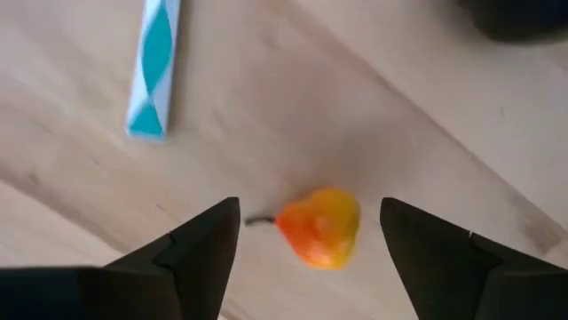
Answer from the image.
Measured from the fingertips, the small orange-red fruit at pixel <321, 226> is 0.2 inches away.
